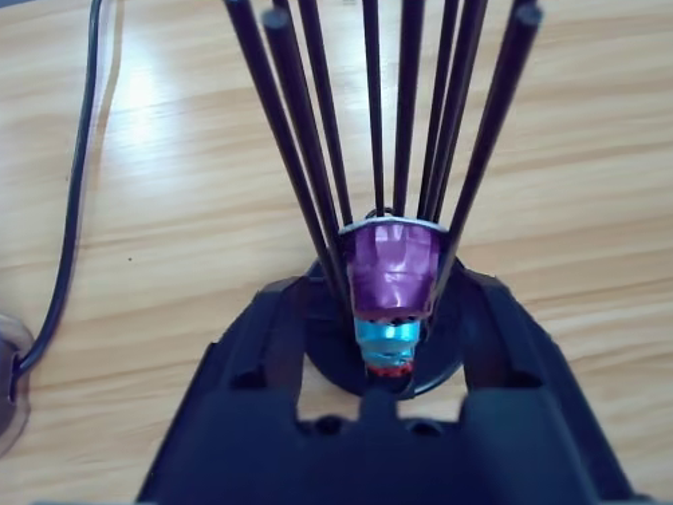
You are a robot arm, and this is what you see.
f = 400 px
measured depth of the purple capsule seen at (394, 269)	10.7 cm
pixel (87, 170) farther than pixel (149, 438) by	8.9 cm
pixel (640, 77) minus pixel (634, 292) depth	7.2 cm
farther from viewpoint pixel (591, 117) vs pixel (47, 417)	pixel (591, 117)
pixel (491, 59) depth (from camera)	32.1 cm
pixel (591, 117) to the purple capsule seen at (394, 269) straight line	27.3 cm
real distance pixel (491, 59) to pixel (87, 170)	31.5 cm
